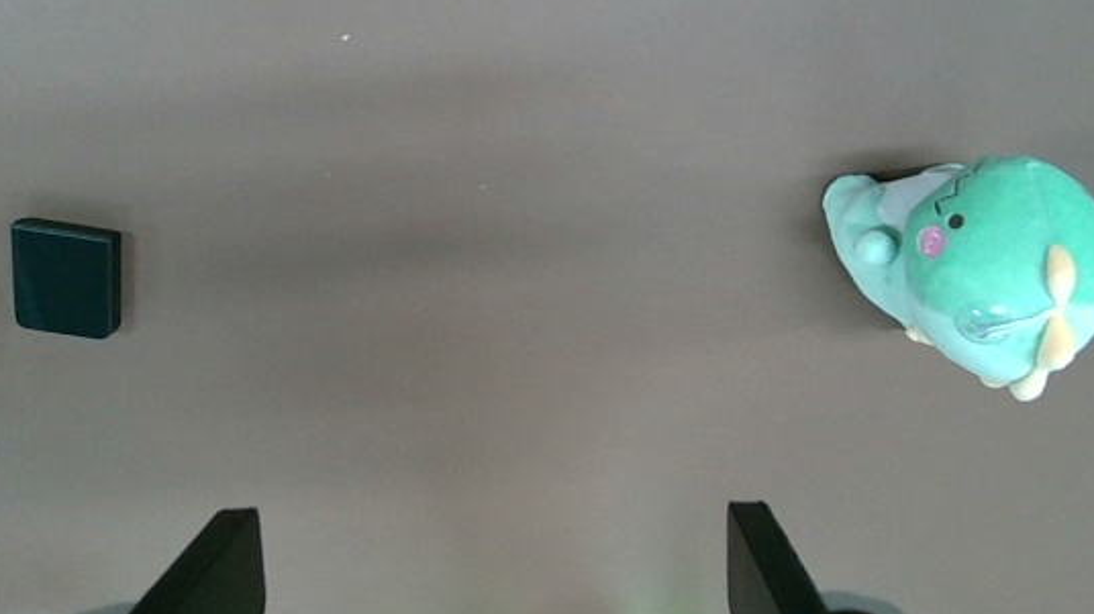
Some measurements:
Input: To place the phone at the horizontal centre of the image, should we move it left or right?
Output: right
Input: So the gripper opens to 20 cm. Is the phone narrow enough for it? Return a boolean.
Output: True
